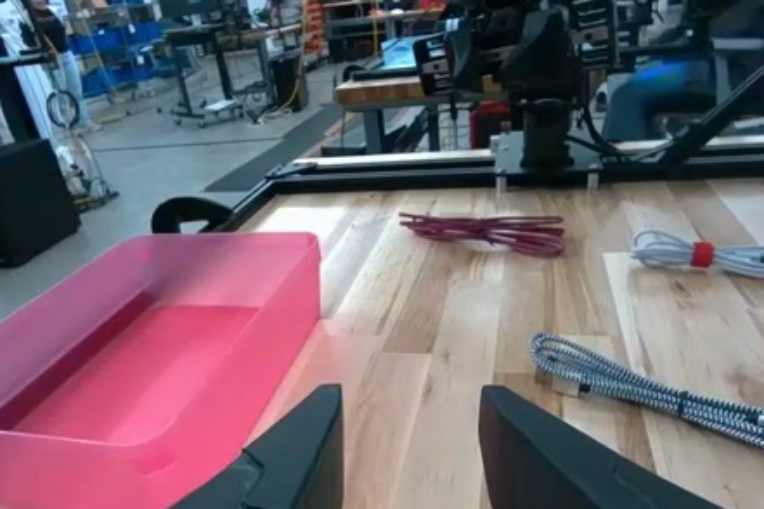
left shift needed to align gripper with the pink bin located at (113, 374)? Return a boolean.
true
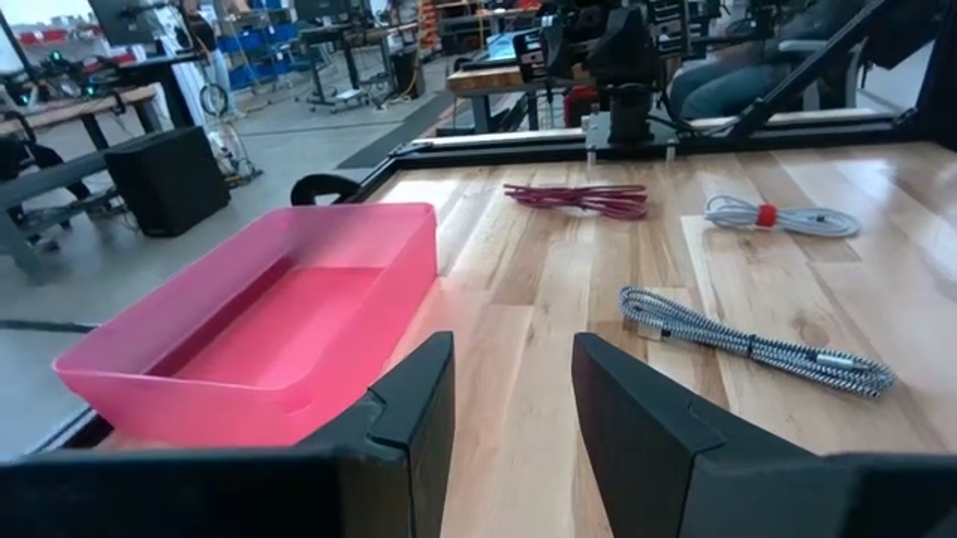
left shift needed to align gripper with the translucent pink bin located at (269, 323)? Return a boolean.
true
